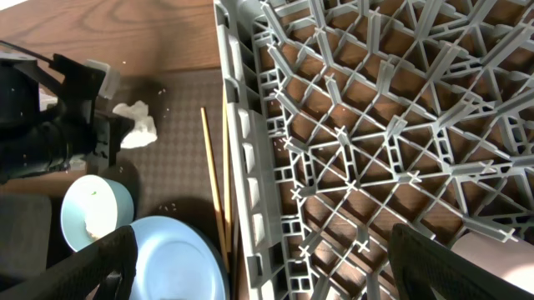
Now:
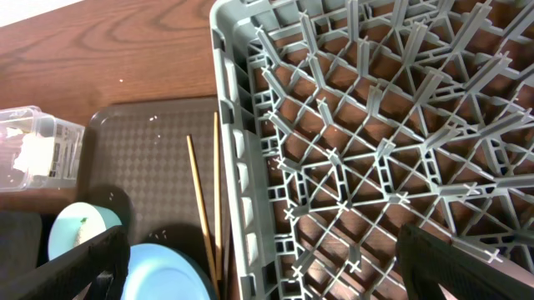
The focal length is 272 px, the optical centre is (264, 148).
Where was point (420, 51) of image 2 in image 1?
[435, 24]
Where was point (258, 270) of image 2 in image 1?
[264, 250]
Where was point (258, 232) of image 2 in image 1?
[264, 213]
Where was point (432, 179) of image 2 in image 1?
[444, 159]
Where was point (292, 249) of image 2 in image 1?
[299, 230]
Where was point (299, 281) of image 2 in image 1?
[305, 261]
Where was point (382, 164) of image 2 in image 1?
[392, 144]
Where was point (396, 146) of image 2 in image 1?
[407, 124]
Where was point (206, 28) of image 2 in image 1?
[210, 6]
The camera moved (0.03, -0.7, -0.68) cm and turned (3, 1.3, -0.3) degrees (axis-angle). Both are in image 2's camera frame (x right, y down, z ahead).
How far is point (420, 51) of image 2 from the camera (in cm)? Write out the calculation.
In image 1: (435, 24)
Lens distortion: small
With the camera's turn undone = (435, 24) rotated by (-3, -1.3, 0.3) degrees = (424, 43)
Disparity in y = 43 - 51 = -8 px, too small to triangulate
Depth ≈ 32.7 cm
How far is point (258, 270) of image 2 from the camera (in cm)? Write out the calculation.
In image 1: (264, 250)
Lens distortion: small
With the camera's turn undone = (264, 250) rotated by (-3, -1.3, 0.3) degrees = (257, 267)
Disparity in y = 267 - 270 = -3 px, too small to triangulate
Depth ≈ 28.9 cm
